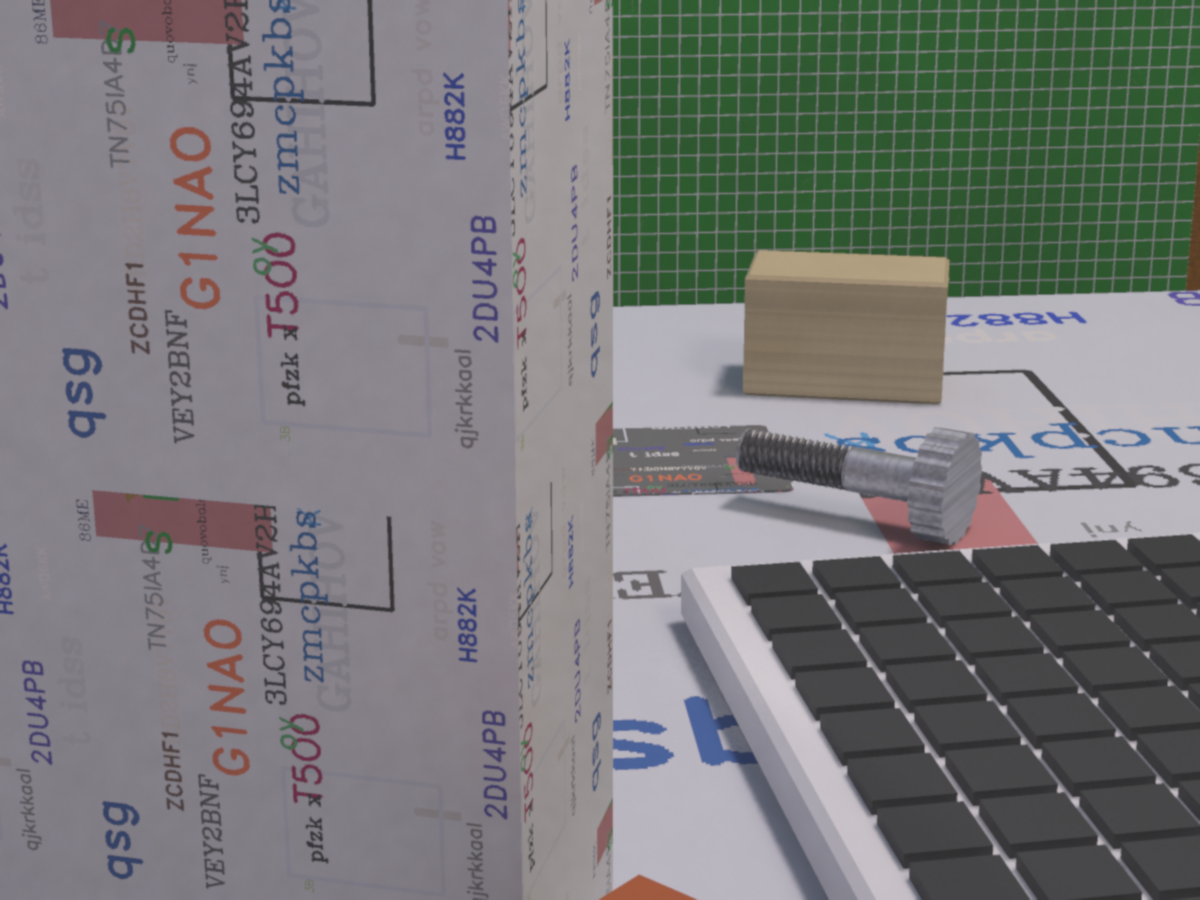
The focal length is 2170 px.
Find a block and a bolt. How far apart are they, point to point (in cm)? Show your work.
Block: at (845, 326), depth ≈ 65.1 cm
Bolt: at (915, 481), depth ≈ 53.7 cm
Difference across the image ≈ 4.5 cm
Depth difference = 65.1 - 53.7 = 11.4 cm
Total distance = sqrt(difference across the image^2 + depth difference^2) = sqrt(4.5^2 + 11.4^2) = 12.3 cm
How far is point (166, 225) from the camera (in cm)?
29.8
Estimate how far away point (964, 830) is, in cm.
37.9
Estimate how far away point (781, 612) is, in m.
0.468
